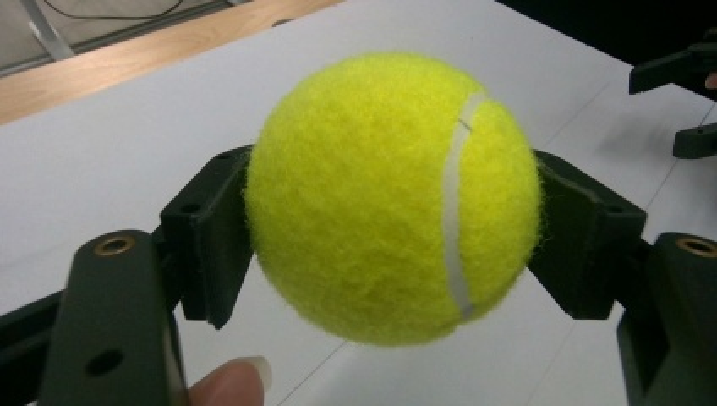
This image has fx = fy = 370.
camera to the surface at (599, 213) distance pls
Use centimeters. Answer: around 7.7 centimeters
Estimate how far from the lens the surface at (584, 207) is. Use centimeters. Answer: around 8.1 centimeters
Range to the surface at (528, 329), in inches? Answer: around 8.8 inches
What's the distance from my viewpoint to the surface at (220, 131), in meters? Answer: around 0.301 meters
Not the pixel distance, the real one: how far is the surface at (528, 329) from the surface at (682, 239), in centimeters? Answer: around 17.2 centimeters
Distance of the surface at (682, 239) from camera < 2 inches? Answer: no
